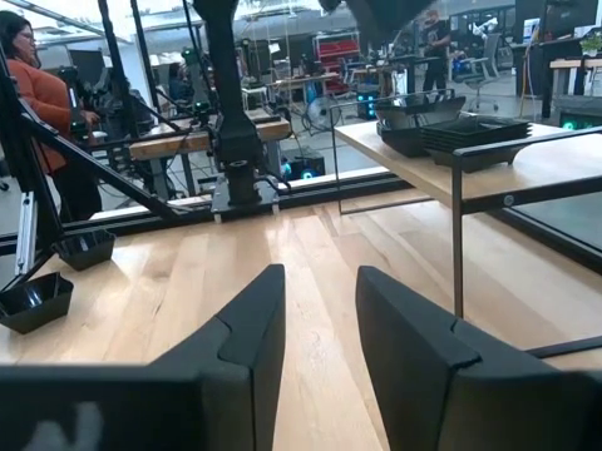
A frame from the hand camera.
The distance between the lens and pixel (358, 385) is 340 mm.
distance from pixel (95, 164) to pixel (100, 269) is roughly 209 mm
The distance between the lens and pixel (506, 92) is 3525 mm.
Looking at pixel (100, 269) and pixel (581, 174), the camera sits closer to pixel (581, 174).
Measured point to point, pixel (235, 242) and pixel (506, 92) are 3603 mm apart.
